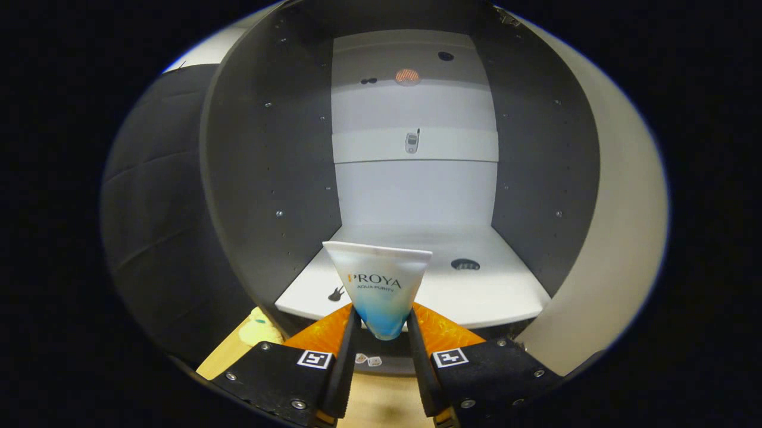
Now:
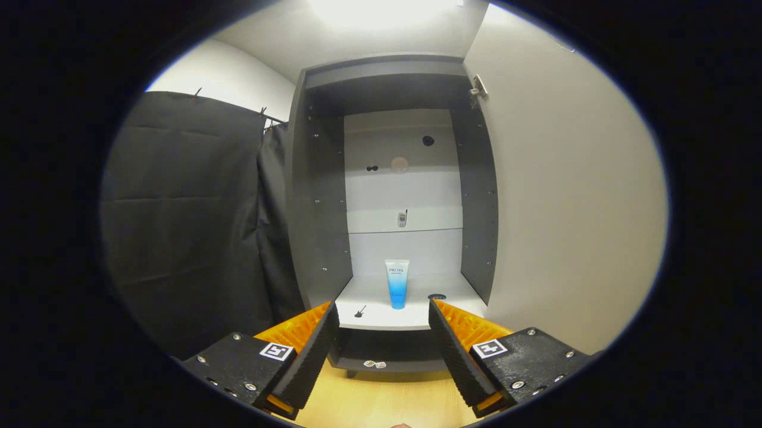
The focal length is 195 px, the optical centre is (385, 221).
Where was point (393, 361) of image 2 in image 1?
[392, 356]
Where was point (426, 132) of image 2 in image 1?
[442, 49]
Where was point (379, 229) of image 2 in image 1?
[378, 156]
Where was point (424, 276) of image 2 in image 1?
[441, 229]
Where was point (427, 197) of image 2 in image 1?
[447, 116]
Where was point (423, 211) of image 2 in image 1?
[442, 132]
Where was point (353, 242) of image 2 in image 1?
[341, 179]
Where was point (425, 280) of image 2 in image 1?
[444, 237]
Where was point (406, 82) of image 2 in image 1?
out of view
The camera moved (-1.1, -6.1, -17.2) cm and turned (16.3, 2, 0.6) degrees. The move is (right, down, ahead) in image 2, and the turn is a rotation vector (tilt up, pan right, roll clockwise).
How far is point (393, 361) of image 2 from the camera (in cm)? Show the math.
Match in image 1: (392, 356)
Lens distortion: too large to triangulate
Depth by eye ≈ 37.2 cm
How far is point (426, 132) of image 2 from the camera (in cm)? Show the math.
Match in image 1: (442, 49)
Lens distortion: too large to triangulate
Depth by eye ≈ 53.3 cm
